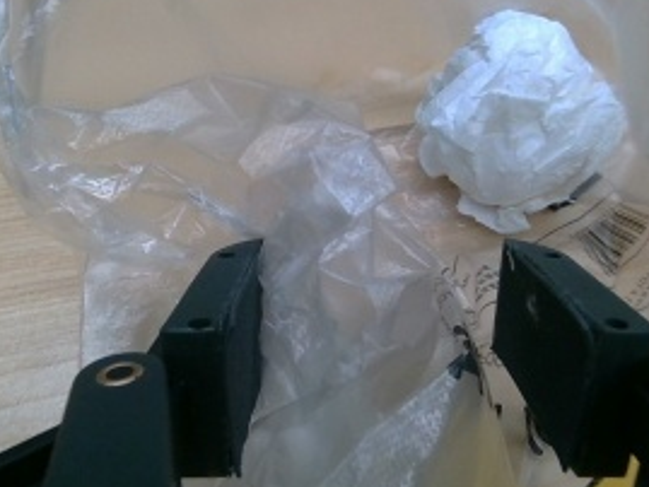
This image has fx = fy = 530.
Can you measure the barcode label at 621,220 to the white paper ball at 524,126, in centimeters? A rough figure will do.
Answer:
Roughly 6 cm.
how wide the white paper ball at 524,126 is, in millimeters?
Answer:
About 47 mm across.
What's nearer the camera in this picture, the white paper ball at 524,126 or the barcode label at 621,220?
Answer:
The white paper ball, I think.
